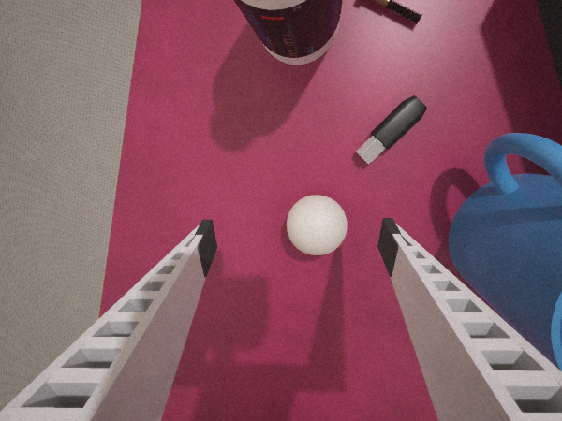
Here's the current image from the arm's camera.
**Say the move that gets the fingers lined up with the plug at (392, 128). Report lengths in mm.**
60 mm right; 33 mm up

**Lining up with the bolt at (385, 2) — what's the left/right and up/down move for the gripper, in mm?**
52 mm right; 100 mm up

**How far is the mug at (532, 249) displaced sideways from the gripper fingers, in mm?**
102 mm right

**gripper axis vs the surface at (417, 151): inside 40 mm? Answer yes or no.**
no

